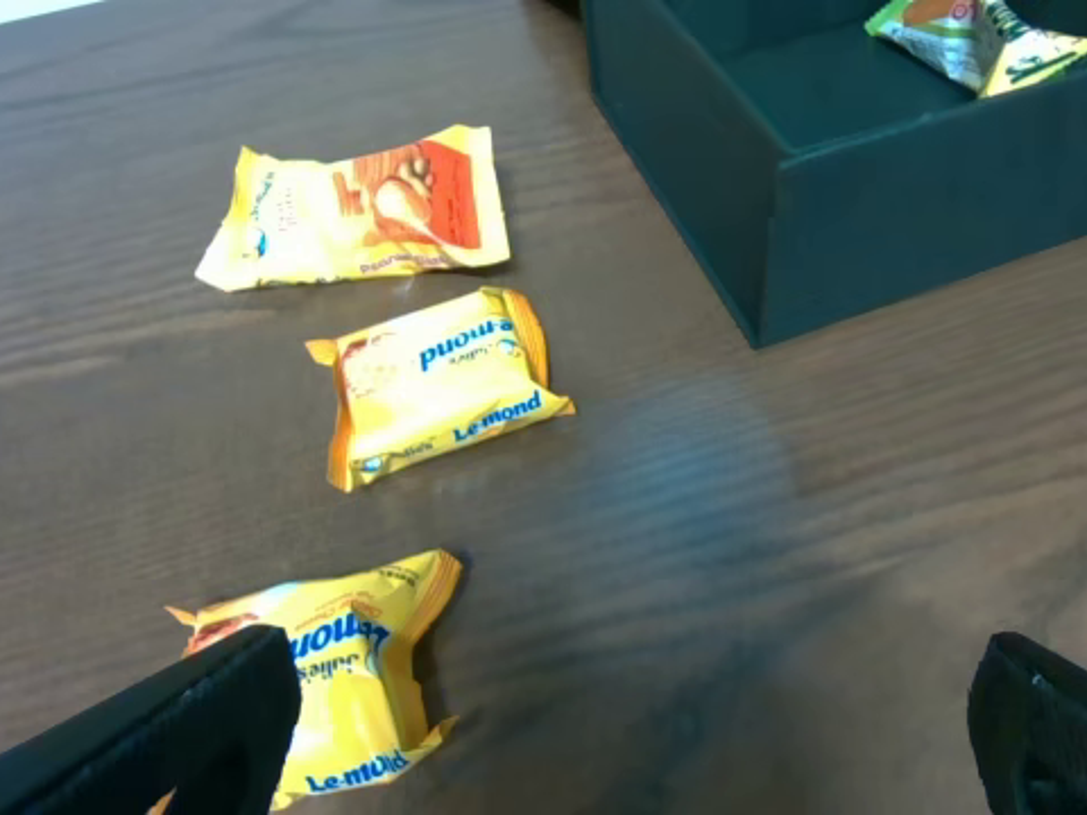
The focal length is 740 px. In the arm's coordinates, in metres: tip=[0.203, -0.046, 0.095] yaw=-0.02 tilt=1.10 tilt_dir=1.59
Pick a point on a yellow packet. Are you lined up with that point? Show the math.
Yellow packet: pixel (968, 35)
Spot straight below the gripper: (656, 806)
Error right in the image ≈ 0.148 m
Error up in the image ≈ 0.302 m
Image right, in the arm's axes = (cos(yaw), sin(yaw)) = (cos(-0.02), sin(-0.02)) = (1.000, -0.020)
Image up, in the arm's axes = (-sin(yaw), cos(yaw)) = (0.020, 1.000)
Move = error right * image right + error up * image up = 0.148 * (1.000, -0.020) + 0.302 * (0.020, 1.000) = (0.154, 0.299) m
New position = tip + move = (0.203, -0.046) + (0.154, 0.299) = (0.357, 0.253) m
Distance to move = sqrt(0.154^2 + 0.299^2) = 0.336 m
Lined up (within 0.02 m)? 0.336 >= 0.02, so no
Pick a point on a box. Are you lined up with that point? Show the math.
Box: pixel (852, 182)
Spot straight below the gripper: (656, 806)
Error right in the image ≈ 0.063 m
Error up in the image ≈ 0.148 m
Image right, in the arm's axes = (cos(yaw), sin(yaw)) = (cos(-0.02), sin(-0.02)) = (1.000, -0.020)
Image up, in the arm's axes = (-sin(yaw), cos(yaw)) = (0.020, 1.000)
Move = error right * image right + error up * image up = 0.063 * (1.000, -0.020) + 0.148 * (0.020, 1.000) = (0.066, 0.147) m
New position = tip + move = (0.203, -0.046) + (0.066, 0.147) = (0.269, 0.101) m
Distance to move = sqrt(0.066^2 + 0.147^2) = 0.161 m
Lined up (within 0.02 m)? 0.161 >= 0.02, so no
